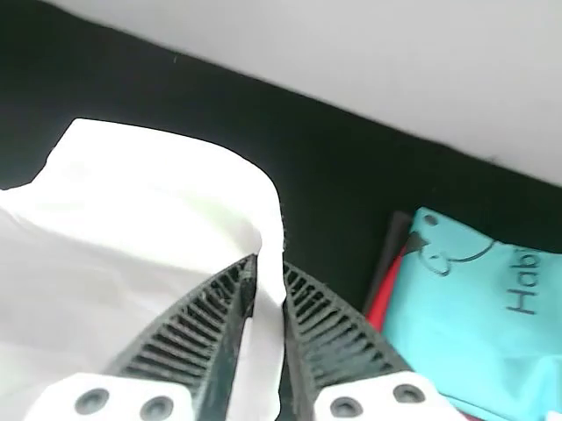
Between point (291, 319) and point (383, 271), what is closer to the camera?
point (291, 319)

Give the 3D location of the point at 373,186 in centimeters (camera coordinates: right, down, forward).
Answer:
(9.0, -1.7, 36.6)

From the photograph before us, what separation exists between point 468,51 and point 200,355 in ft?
1.001

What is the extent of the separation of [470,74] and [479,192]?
11.3cm

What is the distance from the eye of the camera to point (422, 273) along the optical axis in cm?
29.7

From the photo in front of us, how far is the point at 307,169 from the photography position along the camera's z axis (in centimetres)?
36.5

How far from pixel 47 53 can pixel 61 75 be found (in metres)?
0.032

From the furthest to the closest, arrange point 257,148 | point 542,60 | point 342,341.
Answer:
point 257,148, point 542,60, point 342,341

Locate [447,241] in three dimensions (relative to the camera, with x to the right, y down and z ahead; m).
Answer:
(0.137, 0.029, 0.319)

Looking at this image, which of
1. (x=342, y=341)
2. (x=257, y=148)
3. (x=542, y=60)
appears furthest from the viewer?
(x=257, y=148)

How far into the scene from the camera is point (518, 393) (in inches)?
10.13

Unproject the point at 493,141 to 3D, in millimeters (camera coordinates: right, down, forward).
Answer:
(201, -59, 371)

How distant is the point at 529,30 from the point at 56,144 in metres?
0.377

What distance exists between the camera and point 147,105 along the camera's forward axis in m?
0.375

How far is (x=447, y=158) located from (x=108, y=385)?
37.6 centimetres

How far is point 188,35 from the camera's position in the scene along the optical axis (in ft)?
1.284

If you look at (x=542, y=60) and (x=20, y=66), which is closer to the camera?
(x=542, y=60)

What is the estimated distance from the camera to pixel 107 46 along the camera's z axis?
39.7cm

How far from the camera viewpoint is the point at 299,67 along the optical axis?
0.376m

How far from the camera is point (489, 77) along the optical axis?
1.032 feet

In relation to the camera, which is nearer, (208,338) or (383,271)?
(208,338)

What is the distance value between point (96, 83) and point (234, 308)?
343 mm

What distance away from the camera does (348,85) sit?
0.374 metres
